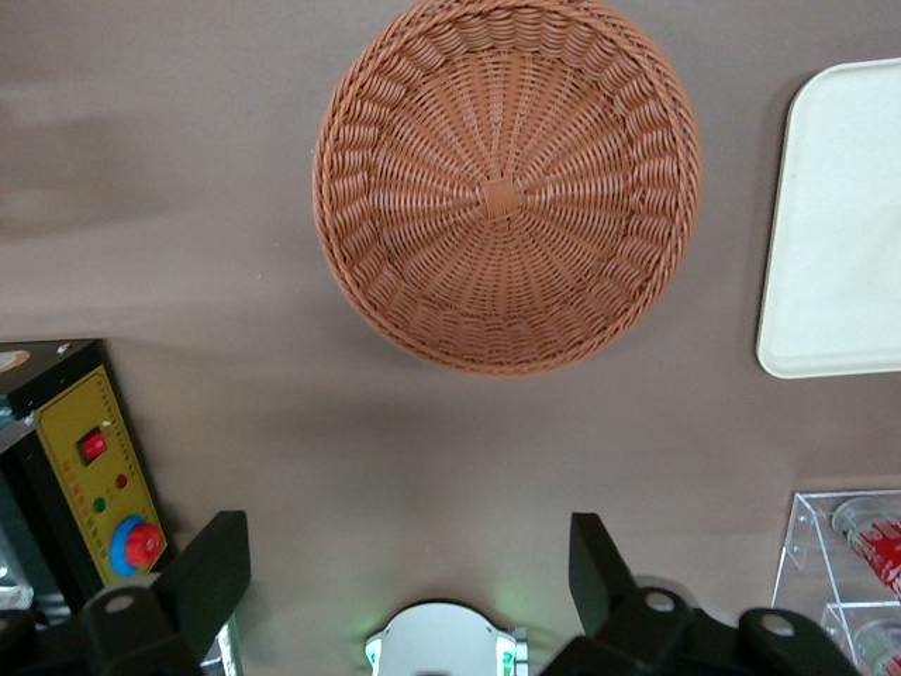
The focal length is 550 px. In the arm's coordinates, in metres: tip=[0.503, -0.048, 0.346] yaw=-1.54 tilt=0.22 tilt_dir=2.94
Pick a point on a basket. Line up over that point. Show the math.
Basket: pixel (508, 162)
Going straight down, the gripper lands at: (457, 260)
Gap right in the picture ≈ 0.044 m
Gap up in the picture ≈ 0.082 m
Picture right, in the arm's axes = (cos(yaw), sin(yaw)) = (cos(-1.54), sin(-1.54)) = (0.031, -1.000)
Picture up, in the arm's axes = (-sin(yaw), cos(yaw)) = (1.000, 0.031)
Move = gap right × picture right + gap up × picture up = 0.044 × (0.031, -1.000) + 0.082 × (1.000, 0.031) = (0.083, -0.041) m
Goal = tip + move = (0.503, -0.048) + (0.083, -0.041) = (0.586, -0.089) m
Distance to move = √(0.083² + (-0.041)²) = 0.093 m
Lined up before moving (within 0.02 m)? 0.093 ≥ 0.02, so no
